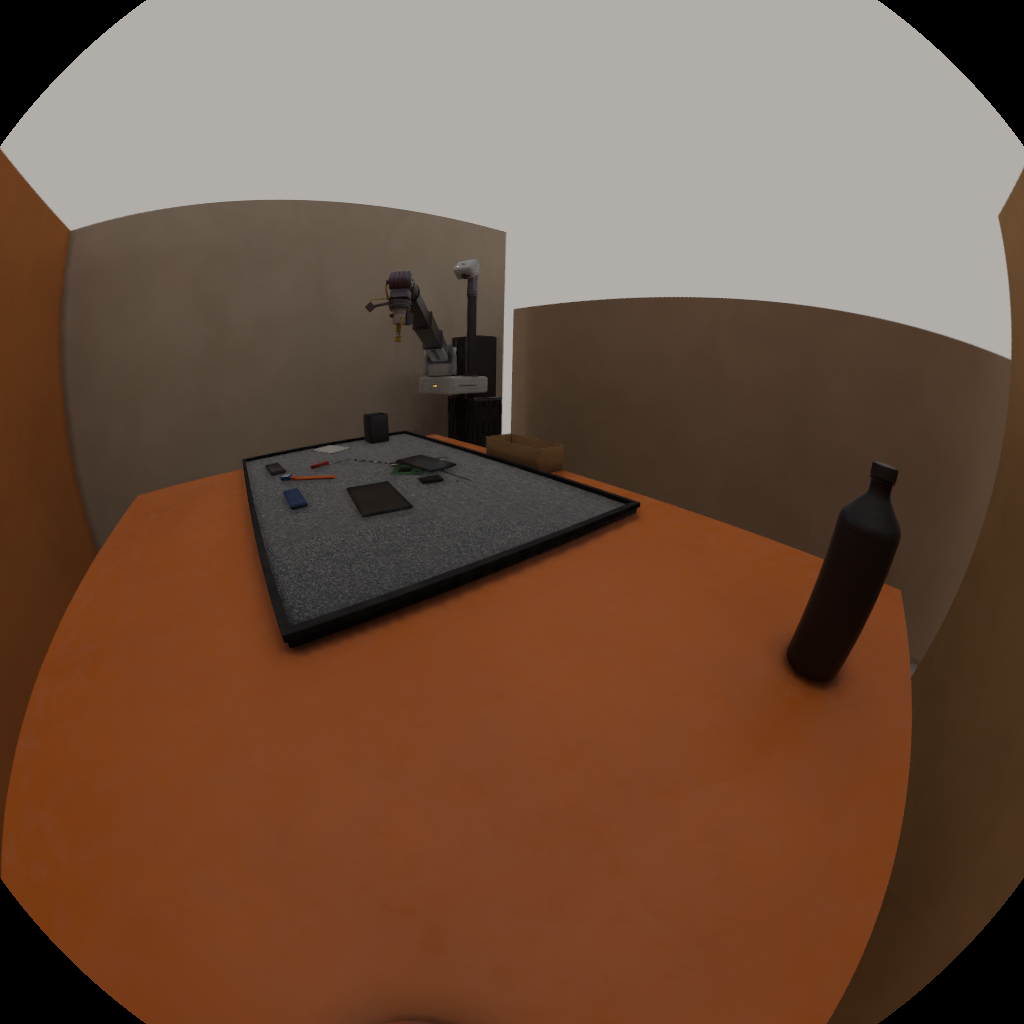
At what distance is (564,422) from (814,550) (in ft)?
6.16

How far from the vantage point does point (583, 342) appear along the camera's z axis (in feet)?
7.83

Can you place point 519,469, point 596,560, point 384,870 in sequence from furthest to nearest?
point 519,469 → point 596,560 → point 384,870

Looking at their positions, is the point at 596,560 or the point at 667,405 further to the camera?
the point at 667,405

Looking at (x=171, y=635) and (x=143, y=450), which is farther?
(x=143, y=450)

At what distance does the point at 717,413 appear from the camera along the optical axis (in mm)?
1825

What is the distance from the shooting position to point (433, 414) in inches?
97.87

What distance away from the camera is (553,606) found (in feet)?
1.88

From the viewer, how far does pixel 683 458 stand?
2.06 metres

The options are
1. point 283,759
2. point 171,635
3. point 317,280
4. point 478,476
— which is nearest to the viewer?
point 283,759

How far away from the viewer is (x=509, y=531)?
787 millimetres

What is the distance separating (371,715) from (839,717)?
1.898ft

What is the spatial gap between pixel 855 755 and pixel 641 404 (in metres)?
2.19

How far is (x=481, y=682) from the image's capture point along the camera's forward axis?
1.387 feet

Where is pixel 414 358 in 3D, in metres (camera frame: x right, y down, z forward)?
(-0.629, -0.991, 2.259)

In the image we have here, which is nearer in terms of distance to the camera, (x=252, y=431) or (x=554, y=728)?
(x=554, y=728)

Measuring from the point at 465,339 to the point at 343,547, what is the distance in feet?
5.65

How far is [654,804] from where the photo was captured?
262mm

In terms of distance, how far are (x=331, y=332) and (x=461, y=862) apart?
2.33 m

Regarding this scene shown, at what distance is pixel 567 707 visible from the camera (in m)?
0.39

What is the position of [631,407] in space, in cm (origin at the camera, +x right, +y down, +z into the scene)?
(75.2, -65.7, 224.6)

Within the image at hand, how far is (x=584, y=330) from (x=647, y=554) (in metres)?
2.10

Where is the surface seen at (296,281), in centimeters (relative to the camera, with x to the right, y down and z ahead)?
(-120.0, -128.4, 160.2)
